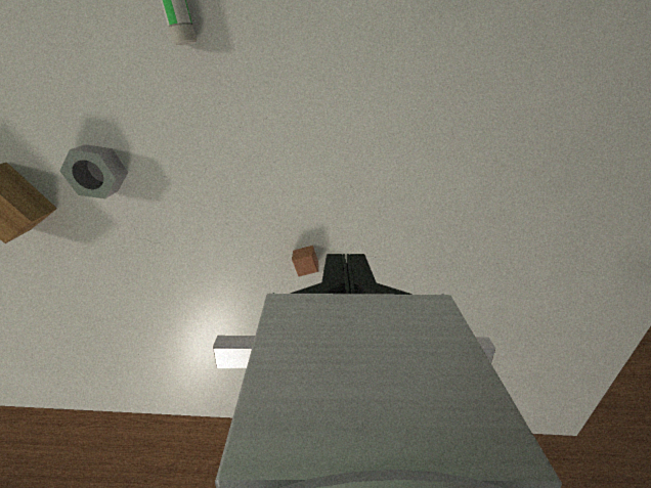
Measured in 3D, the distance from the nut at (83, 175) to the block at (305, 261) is 17 cm.
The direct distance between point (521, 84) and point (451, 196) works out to 8 cm.
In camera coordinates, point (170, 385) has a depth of 35 cm.
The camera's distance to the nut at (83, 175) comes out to 24 cm.
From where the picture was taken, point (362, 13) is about 21 cm away.
